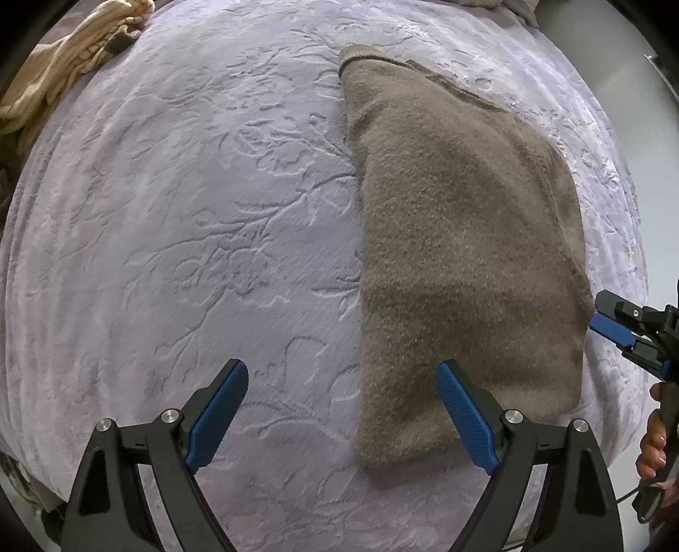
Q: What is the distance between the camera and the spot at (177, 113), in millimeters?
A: 180 millimeters
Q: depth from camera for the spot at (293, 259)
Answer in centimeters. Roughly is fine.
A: 18 centimeters
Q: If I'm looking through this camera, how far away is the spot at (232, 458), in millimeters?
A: 155 millimeters
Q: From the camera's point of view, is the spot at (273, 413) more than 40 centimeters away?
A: No
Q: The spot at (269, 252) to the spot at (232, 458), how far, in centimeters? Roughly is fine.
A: 16 centimeters
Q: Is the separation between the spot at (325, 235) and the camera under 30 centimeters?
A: Yes
